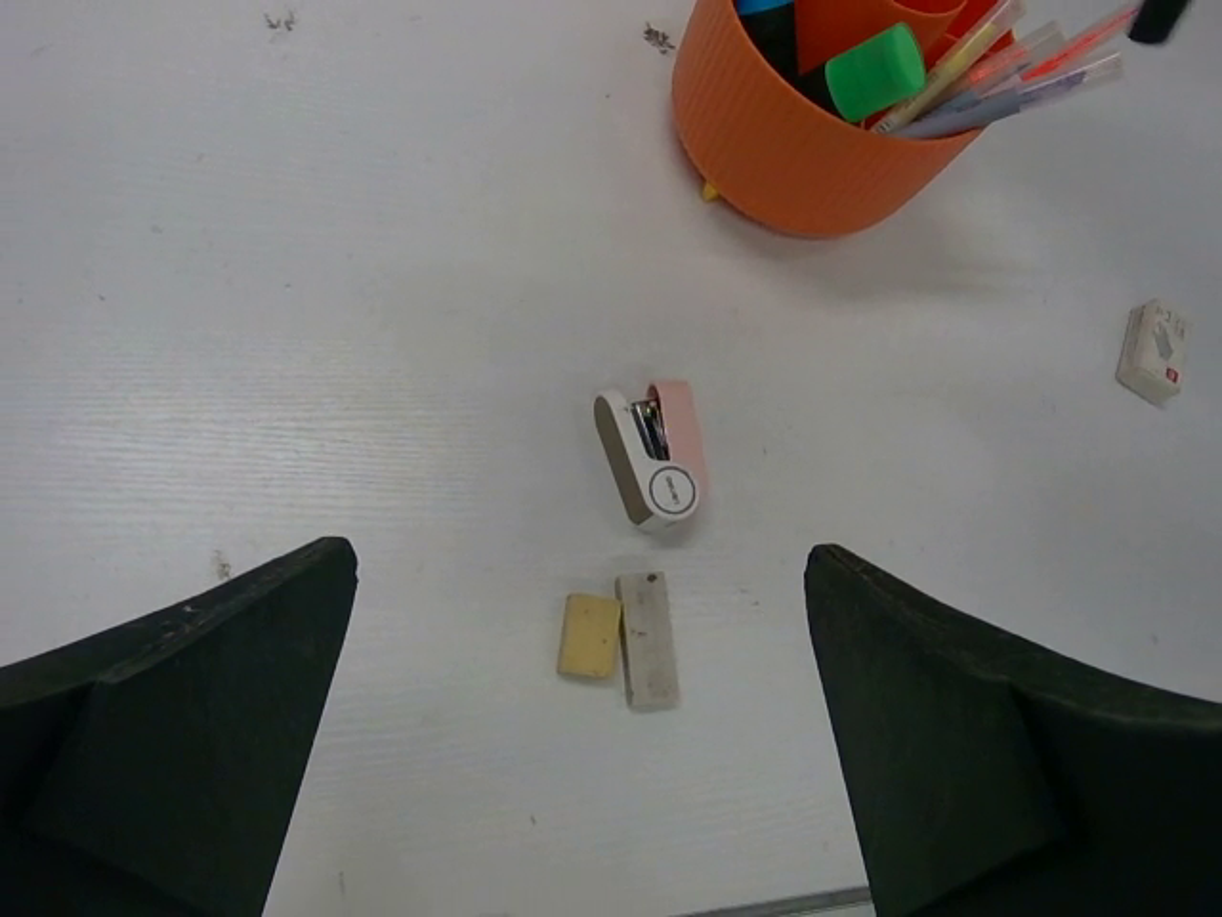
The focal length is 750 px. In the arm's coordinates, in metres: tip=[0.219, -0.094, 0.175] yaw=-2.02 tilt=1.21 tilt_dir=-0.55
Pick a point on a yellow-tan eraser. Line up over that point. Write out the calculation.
Yellow-tan eraser: at (592, 616)
Spot straight below the gripper: (486, 632)
Error right in the picture ≈ 0.041 m
Error up in the picture ≈ 0.007 m
Picture right, in the arm's axes = (cos(yaw), sin(yaw)) = (cos(-2.02), sin(-2.02)) = (-0.434, -0.901)
Picture up, in the arm's axes = (-sin(yaw), cos(yaw)) = (0.901, -0.434)
Move = error right * picture right + error up * picture up = 0.041 * (-0.434, -0.901) + 0.007 * (0.901, -0.434) = (-0.011, -0.040) m
Goal = tip + move = (0.219, -0.094) + (-0.011, -0.040) = (0.208, -0.134) m
Distance to move = sqrt((-0.011)^2 + (-0.040)^2) = 0.041 m
Lined up before the move (within 0.02 m)? 0.041 >= 0.02, so no
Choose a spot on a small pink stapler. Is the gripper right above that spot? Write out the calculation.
Small pink stapler: at (652, 438)
Spot straight below the gripper: (486, 632)
Error right in the picture ≈ 0.064 m
Error up in the picture ≈ 0.082 m
Picture right, in the arm's axes = (cos(yaw), sin(yaw)) = (cos(-2.02), sin(-2.02)) = (-0.434, -0.901)
Picture up, in the arm's axes = (-sin(yaw), cos(yaw)) = (0.901, -0.434)
Move = error right * picture right + error up * picture up = 0.064 * (-0.434, -0.901) + 0.082 * (0.901, -0.434) = (0.046, -0.093) m
Goal = tip + move = (0.219, -0.094) + (0.046, -0.093) = (0.265, -0.187) m
Distance to move = sqrt(0.046^2 + (-0.093)^2) = 0.104 m
Lined up (within 0.02 m)? 0.104 >= 0.02, so no
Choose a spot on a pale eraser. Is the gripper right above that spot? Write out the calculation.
Pale eraser: at (1152, 358)
Spot straight below the gripper: (486, 632)
Error right in the picture ≈ 0.364 m
Error up in the picture ≈ 0.161 m
Picture right, in the arm's axes = (cos(yaw), sin(yaw)) = (cos(-2.02), sin(-2.02)) = (-0.434, -0.901)
Picture up, in the arm's axes = (-sin(yaw), cos(yaw)) = (0.901, -0.434)
Move = error right * picture right + error up * picture up = 0.364 * (-0.434, -0.901) + 0.161 * (0.901, -0.434) = (-0.013, -0.398) m
Goal = tip + move = (0.219, -0.094) + (-0.013, -0.398) = (0.206, -0.492) m
Distance to move = sqrt((-0.013)^2 + (-0.398)^2) = 0.398 m
Lined up (within 0.02 m)? 0.398 >= 0.02, so no
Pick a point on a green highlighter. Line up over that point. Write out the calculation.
Green highlighter: at (875, 75)
Spot straight below the gripper: (486, 632)
Error right in the picture ≈ 0.123 m
Error up in the picture ≈ 0.201 m
Picture right, in the arm's axes = (cos(yaw), sin(yaw)) = (cos(-2.02), sin(-2.02)) = (-0.434, -0.901)
Picture up, in the arm's axes = (-sin(yaw), cos(yaw)) = (0.901, -0.434)
Move = error right * picture right + error up * picture up = 0.123 * (-0.434, -0.901) + 0.201 * (0.901, -0.434) = (0.128, -0.198) m
Goal = tip + move = (0.219, -0.094) + (0.128, -0.198) = (0.347, -0.292) m
Distance to move = sqrt(0.128^2 + (-0.198)^2) = 0.236 m
Lined up before the move (within 0.02 m)? 0.236 >= 0.02, so no
